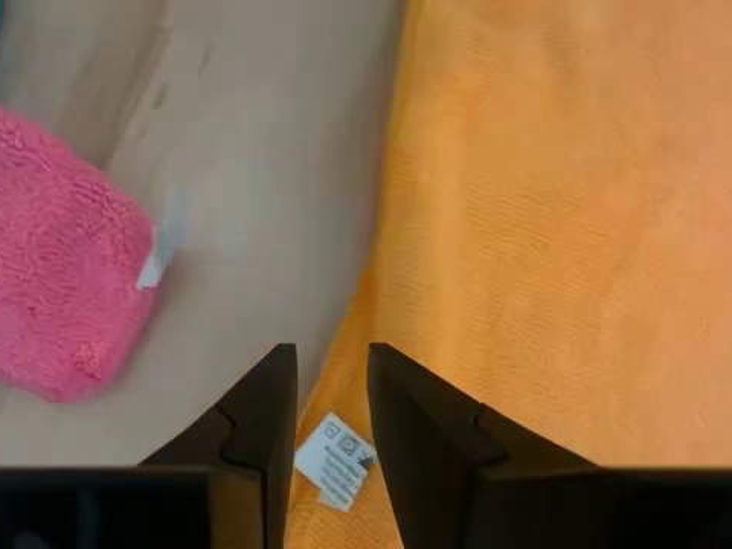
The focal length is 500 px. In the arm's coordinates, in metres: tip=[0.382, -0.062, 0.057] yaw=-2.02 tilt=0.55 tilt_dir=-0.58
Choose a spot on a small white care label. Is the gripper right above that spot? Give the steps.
Small white care label: pixel (334, 455)
Spot straight below the gripper: (312, 365)
Offset right in the image ≈ 0.007 m
Offset up in the image ≈ -0.028 m
Image right, in the arm's axes = (cos(yaw), sin(yaw)) = (cos(-2.02), sin(-2.02)) = (-0.434, -0.901)
Image up, in the arm's axes = (-sin(yaw), cos(yaw)) = (0.901, -0.434)
Move = offset right × image right + offset up × image up = 0.007 × (-0.434, -0.901) + (-0.028) × (0.901, -0.434) = (-0.028, 0.006) m
Goal = tip + move = (0.382, -0.062) + (-0.028, 0.006) = (0.354, -0.056) m
Length of the move = √((-0.028)² + 0.006²) = 0.029 m
Lined up (within 0.02 m)? 0.029 ≥ 0.02, so no
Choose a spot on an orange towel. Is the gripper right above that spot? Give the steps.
Orange towel: pixel (572, 281)
Spot straight below the gripper: (312, 365)
Offset right in the image ≈ 0.096 m
Offset up in the image ≈ 0.031 m
Image right, in the arm's axes = (cos(yaw), sin(yaw)) = (cos(-2.02), sin(-2.02)) = (-0.434, -0.901)
Image up, in the arm's axes = (-sin(yaw), cos(yaw)) = (0.901, -0.434)
Move = offset right × image right + offset up × image up = 0.096 × (-0.434, -0.901) + 0.031 × (0.901, -0.434) = (-0.014, -0.100) m
Goal = tip + move = (0.382, -0.062) + (-0.014, -0.100) = (0.368, -0.162) m
Length of the move = √((-0.014)² + (-0.100)²) = 0.101 m
Lined up (within 0.02 m)? 0.101 ≥ 0.02, so no
